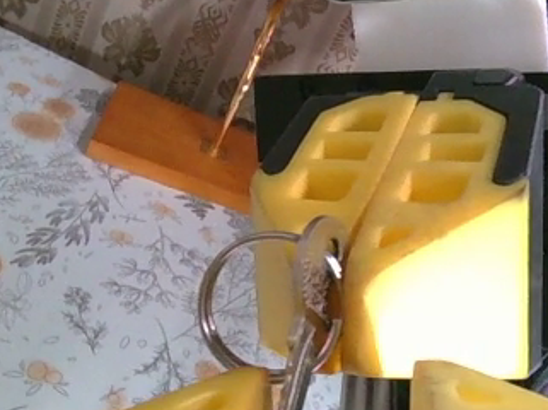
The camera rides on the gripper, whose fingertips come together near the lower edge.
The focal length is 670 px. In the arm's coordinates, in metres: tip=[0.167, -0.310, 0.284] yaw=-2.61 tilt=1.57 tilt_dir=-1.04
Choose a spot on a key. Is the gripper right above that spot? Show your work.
Key: pixel (311, 292)
Going straight down, the gripper lands at: (342, 396)
Gap right in the image ~ -0.009 m
Gap up in the image ~ 0.008 m
Image right, in the arm's axes = (cos(yaw), sin(yaw)) = (cos(-2.61), sin(-2.61)) = (-0.862, -0.507)
Image up, in the arm's axes = (-sin(yaw), cos(yaw)) = (0.507, -0.862)
Move = gap right * image right + gap up * image up = -0.009 * (-0.862, -0.507) + 0.008 * (0.507, -0.862) = (0.012, -0.002) m
New position = tip + move = (0.167, -0.310) + (0.012, -0.002) = (0.179, -0.312) m
Length of the move = sqrt(0.012**2 + (-0.002)**2) = 0.012 m
Lined up (within 0.02 m)? 0.012 < 0.02, so yes
